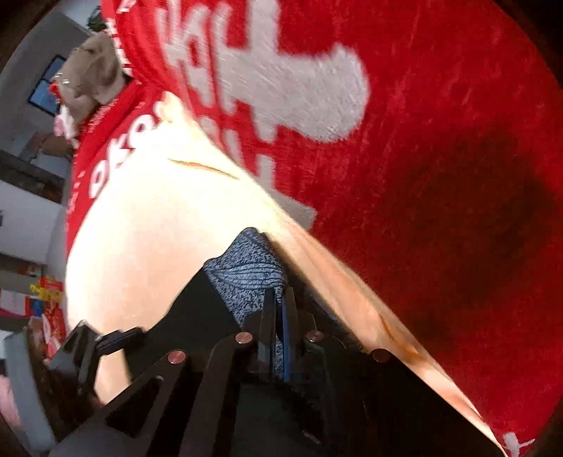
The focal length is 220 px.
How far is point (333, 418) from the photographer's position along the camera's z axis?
4.1 centimetres

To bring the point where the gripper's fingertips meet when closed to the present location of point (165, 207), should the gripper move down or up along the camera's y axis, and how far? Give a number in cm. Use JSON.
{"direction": "up", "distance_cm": 6.9}

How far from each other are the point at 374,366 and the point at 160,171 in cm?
27.0

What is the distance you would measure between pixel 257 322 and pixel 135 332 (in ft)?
0.483

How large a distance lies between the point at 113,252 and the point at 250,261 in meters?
0.193

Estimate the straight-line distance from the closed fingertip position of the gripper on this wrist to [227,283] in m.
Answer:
0.042

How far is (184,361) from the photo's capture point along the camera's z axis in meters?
0.063

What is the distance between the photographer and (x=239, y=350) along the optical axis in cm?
7.2

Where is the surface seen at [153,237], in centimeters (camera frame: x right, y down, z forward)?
(-12.6, -0.2, 19.5)

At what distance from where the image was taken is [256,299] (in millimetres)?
134

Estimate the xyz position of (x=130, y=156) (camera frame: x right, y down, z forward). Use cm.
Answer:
(-23.8, -13.4, 27.3)

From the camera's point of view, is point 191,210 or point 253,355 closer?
point 253,355

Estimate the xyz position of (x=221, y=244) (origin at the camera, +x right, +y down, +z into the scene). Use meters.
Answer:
(-0.046, 0.004, 0.176)

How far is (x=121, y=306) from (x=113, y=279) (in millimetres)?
37

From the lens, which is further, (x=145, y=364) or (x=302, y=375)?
(x=145, y=364)

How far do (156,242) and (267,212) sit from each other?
11.6cm

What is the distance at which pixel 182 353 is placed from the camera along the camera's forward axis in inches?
2.67

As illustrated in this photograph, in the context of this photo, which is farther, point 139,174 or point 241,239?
point 139,174

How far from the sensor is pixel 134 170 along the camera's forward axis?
0.816ft

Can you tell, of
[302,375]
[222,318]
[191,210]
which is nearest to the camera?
[302,375]

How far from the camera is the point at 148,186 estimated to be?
223mm

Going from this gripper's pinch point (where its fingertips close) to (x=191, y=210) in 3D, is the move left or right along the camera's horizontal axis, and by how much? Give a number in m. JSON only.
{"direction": "left", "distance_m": 0.082}

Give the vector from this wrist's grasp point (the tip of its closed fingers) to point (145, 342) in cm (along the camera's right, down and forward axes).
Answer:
(-12.4, 6.0, 2.8)

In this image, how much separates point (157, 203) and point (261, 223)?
0.125 metres

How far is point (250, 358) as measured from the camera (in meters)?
0.073

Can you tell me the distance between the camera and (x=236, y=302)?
141mm

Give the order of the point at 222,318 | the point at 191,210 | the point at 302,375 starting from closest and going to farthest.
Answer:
the point at 302,375
the point at 222,318
the point at 191,210
